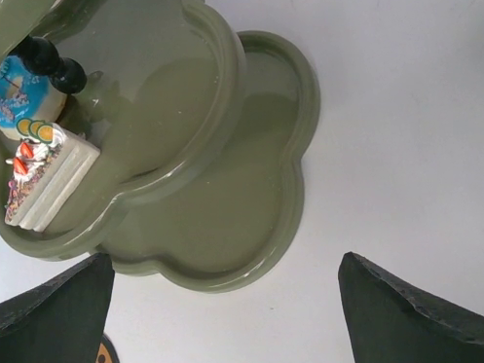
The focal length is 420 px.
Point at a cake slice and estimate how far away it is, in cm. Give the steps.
Location: (55, 157)
Edges: (34, 230), (62, 128)
Size in pixels = sqrt((62 - 34)^2 + (230 - 128)^2) = 106 px
Real size ≈ 7.1 cm
Depth = focal length * real size / size in pixels = 420 * 7.1 / 106 = 28.1 cm
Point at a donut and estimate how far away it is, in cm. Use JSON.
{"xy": [24, 98], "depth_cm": 29.3}
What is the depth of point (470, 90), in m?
0.31
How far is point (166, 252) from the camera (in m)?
0.39
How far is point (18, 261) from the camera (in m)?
0.50
